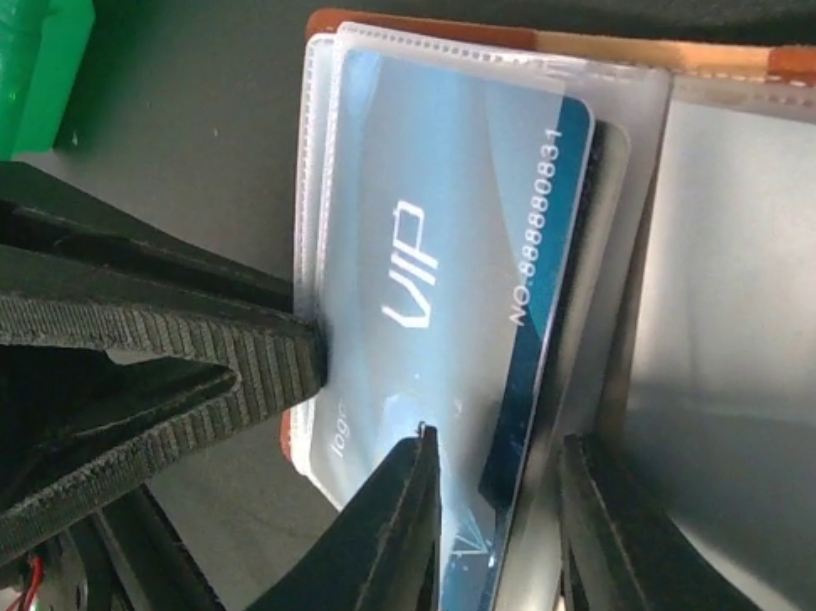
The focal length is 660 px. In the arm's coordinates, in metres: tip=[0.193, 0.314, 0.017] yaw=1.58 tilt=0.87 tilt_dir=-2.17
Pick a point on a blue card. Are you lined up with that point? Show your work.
Blue card: pixel (457, 168)
Where the gripper would land if lowered vertically: (500, 470)
Error right in the picture ~ -0.005 m
Error up in the picture ~ 0.044 m
Picture right, in the arm's axes = (cos(yaw), sin(yaw)) = (cos(1.58), sin(1.58)) = (-0.009, 1.000)
Picture up, in the arm's axes = (-sin(yaw), cos(yaw)) = (-1.000, -0.009)
Move = error right * picture right + error up * picture up = -0.005 * (-0.009, 1.000) + 0.044 * (-1.000, -0.009) = (-0.044, -0.005) m
Goal = tip + move = (0.193, 0.314) + (-0.044, -0.005) = (0.149, 0.309) m
Length of the move = sqrt((-0.044)**2 + (-0.005)**2) = 0.044 m
Lined up (within 0.02 m)? 0.044 >= 0.02, so no
